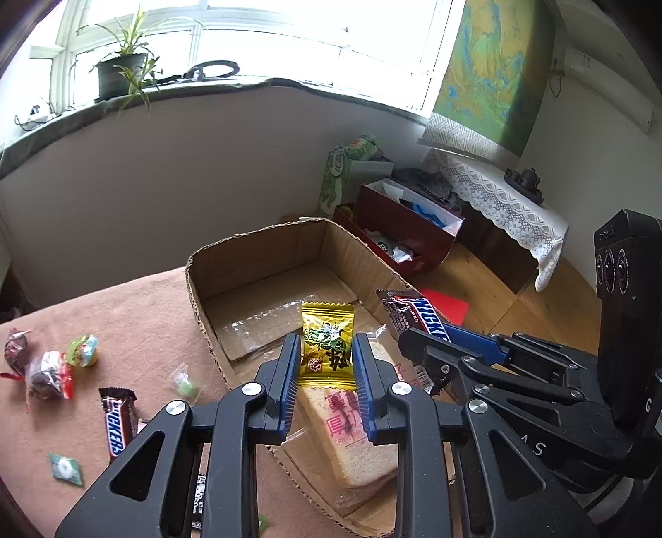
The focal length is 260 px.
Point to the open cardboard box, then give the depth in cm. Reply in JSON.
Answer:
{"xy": [248, 257], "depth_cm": 25.3}

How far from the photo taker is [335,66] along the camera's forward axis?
3.901 feet

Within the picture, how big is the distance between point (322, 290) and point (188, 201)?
0.55m

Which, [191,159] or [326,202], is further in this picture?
[326,202]

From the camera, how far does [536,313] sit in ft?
2.55

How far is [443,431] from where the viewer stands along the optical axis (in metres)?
0.06

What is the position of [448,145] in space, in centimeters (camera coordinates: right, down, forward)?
(56.2, -60.1, 96.5)

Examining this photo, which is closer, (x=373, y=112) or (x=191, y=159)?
(x=191, y=159)

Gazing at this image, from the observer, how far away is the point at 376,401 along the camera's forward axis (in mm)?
74

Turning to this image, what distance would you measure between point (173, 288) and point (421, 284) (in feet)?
2.15

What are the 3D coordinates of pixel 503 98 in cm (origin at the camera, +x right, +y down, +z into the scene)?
(101.7, -101.3, 91.8)

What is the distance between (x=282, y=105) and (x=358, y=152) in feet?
0.88

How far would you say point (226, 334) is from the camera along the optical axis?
22.1cm

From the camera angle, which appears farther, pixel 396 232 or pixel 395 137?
pixel 395 137

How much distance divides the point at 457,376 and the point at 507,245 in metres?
1.33

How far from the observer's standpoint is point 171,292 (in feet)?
0.80

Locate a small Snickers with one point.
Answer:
[117, 422]

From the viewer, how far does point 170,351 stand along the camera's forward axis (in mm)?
197

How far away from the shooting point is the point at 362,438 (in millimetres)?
146

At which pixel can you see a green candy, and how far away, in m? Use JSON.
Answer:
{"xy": [185, 383], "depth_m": 0.171}

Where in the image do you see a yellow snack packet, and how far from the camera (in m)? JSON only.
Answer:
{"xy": [328, 344], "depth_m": 0.120}

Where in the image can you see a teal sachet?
[65,468]
